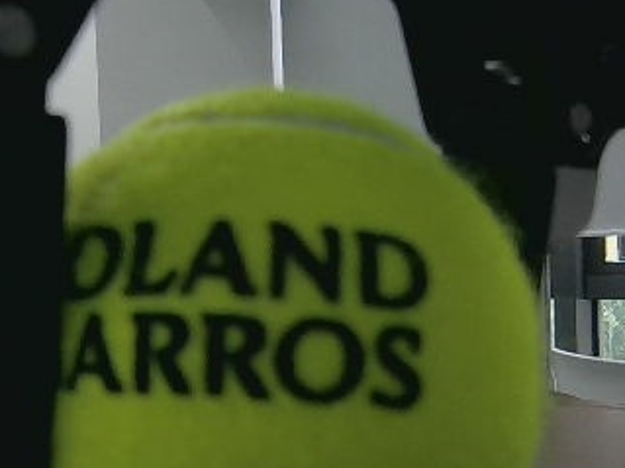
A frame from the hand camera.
Q1. Camera-to-spot at (171, 343) range? Answer in a sentence.
A1. In camera coordinates, the spot at (171, 343) has a depth of 9.8 cm.

Q2. What is the depth value of the spot at (312, 253)? Answer in a sentence.
A2. The spot at (312, 253) has a depth from the camera of 10.2 cm.

Q3. Is the spot at (516, 149) nearer to the point the photo was taken from than the spot at (506, 255)? Write 1 for yes and 0 for no.
A3. 0

Q4. Tell me the distance from the viewpoint to the spot at (465, 333). Answer in a sentence.
A4. From where the picture was taken, the spot at (465, 333) is about 11.0 cm away.

Q5. Depth check: is the spot at (173, 36) in front of the spot at (53, 316) from the camera's point of view? Write 1 for yes and 0 for no.
A5. 0

